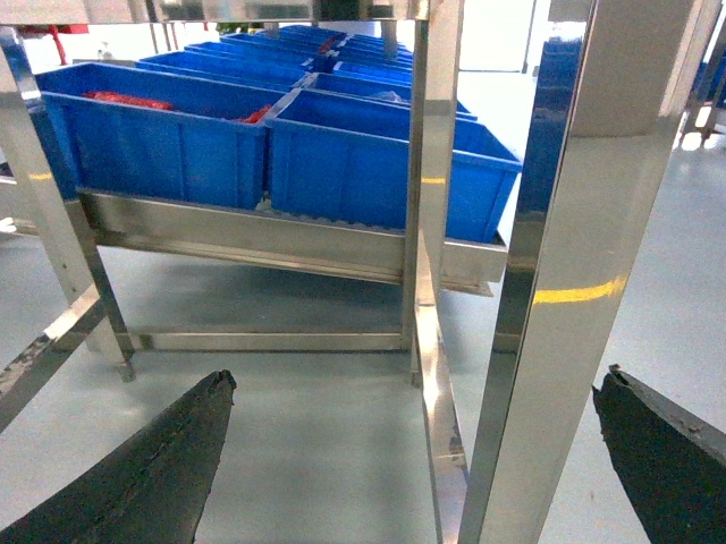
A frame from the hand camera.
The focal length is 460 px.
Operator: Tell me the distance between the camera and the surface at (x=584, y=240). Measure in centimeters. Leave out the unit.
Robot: 17.2
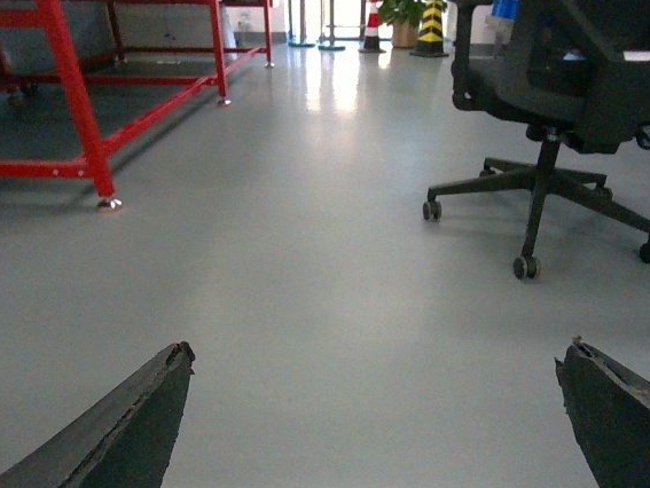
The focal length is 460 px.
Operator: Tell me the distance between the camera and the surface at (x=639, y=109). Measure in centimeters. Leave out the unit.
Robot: 98.1
